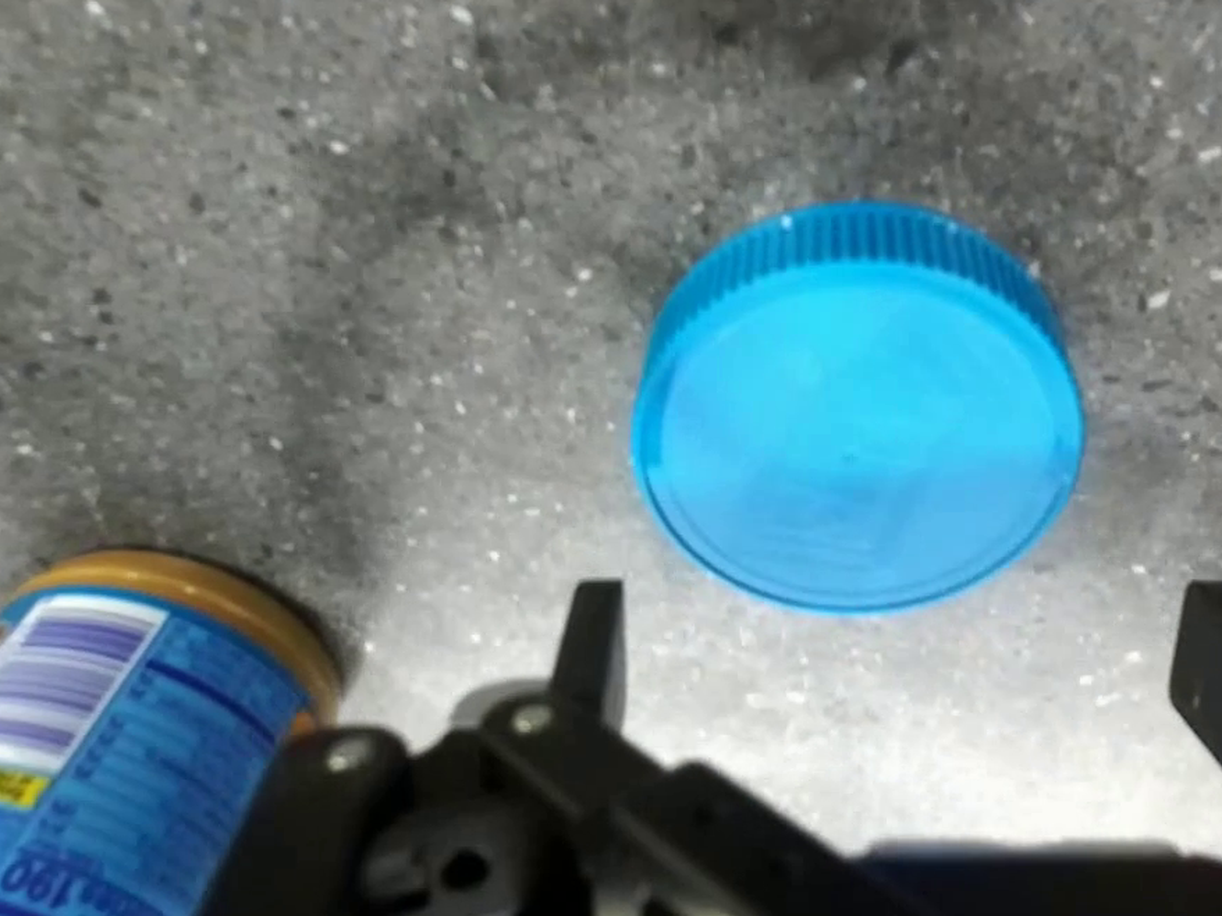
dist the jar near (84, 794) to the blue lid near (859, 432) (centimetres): 14.3
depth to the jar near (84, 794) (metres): 0.173
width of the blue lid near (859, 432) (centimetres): 6.2
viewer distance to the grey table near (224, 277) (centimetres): 17.1
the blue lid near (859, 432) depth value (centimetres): 14.7
